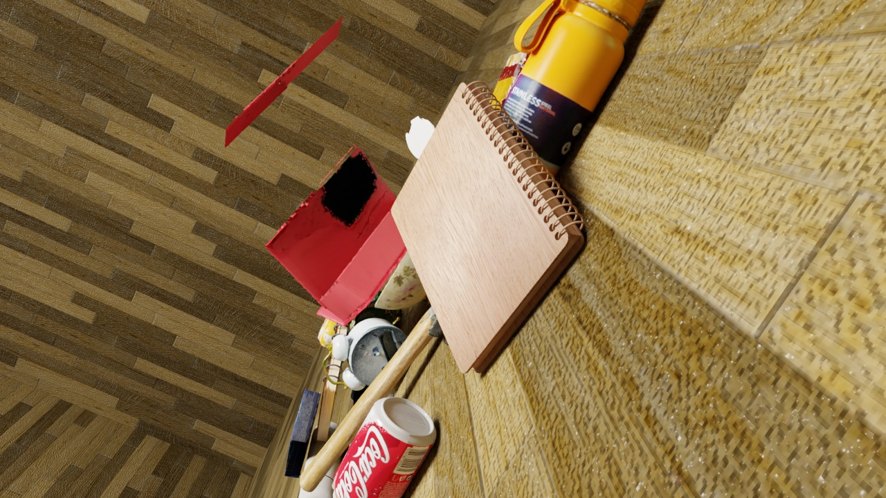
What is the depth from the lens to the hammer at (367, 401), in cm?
75.0
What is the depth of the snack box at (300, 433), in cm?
96.3
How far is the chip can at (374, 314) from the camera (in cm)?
103.7
